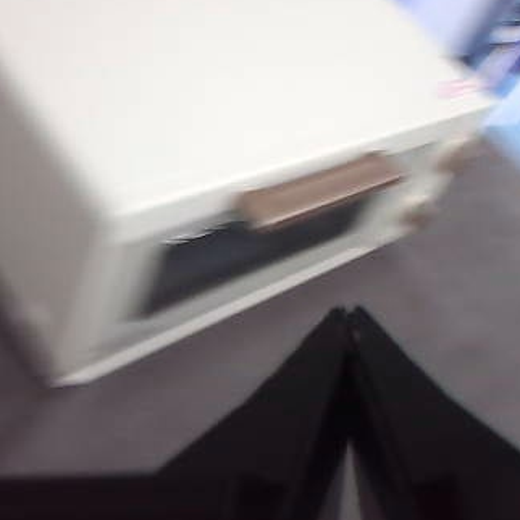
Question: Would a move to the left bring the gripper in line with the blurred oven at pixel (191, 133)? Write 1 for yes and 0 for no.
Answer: 1

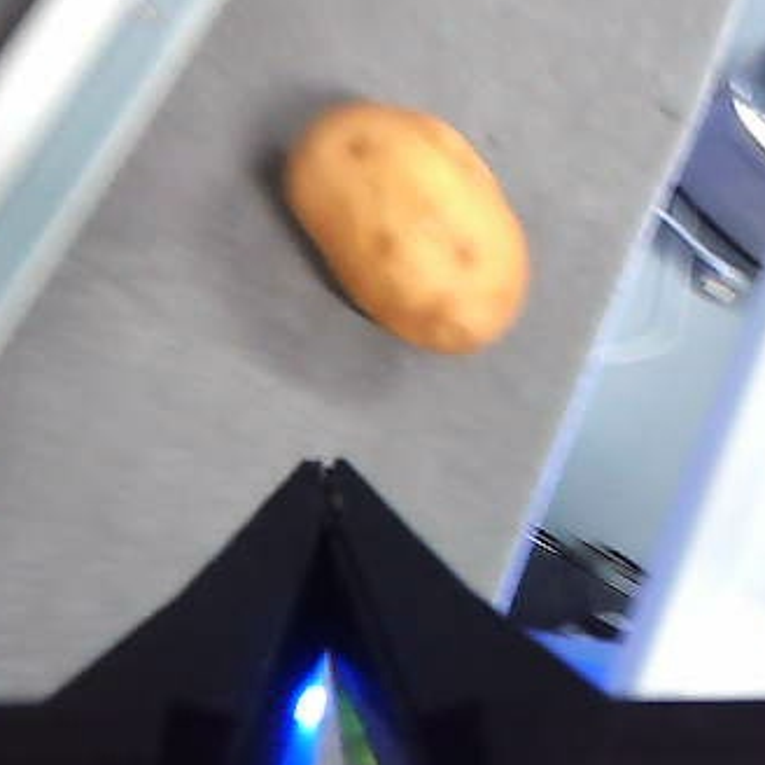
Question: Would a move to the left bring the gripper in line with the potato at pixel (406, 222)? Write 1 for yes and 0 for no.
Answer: 0

